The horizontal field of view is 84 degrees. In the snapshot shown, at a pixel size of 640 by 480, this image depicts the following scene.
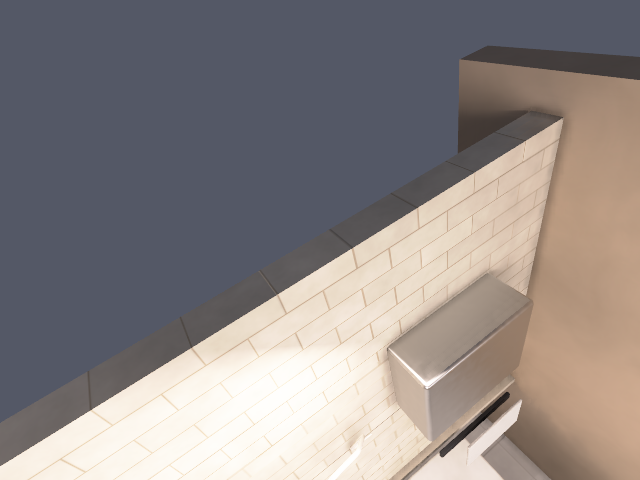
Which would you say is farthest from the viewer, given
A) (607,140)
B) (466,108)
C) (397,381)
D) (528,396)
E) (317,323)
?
(528,396)

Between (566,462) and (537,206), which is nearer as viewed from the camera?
(537,206)

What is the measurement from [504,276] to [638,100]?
80.6 cm

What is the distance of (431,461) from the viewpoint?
209.4 centimetres

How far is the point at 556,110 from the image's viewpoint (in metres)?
1.255

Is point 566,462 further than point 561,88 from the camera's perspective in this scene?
Yes

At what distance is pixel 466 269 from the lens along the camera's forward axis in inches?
54.66

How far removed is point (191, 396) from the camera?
0.930 metres

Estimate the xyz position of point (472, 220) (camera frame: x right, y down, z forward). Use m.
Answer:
(0.532, -0.068, 1.246)

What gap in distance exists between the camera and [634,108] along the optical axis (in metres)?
1.062

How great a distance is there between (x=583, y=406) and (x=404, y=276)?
154.2 centimetres

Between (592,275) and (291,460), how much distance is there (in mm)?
1413

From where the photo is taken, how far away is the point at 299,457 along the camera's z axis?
1388 mm

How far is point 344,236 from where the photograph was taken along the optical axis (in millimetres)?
1035

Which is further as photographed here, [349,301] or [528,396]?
[528,396]

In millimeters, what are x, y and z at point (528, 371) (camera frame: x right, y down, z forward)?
(1265, 798, 2169)

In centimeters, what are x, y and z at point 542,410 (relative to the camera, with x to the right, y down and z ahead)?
(140.1, 107.3, 225.1)

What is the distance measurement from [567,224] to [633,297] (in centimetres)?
35.2

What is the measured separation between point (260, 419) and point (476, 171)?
1041 mm

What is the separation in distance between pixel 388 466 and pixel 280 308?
1549 mm

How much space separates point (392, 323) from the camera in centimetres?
128.7

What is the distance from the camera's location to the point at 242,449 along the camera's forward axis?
116.2cm

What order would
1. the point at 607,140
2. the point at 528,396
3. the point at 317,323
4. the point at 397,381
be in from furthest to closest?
the point at 528,396 > the point at 397,381 > the point at 607,140 > the point at 317,323
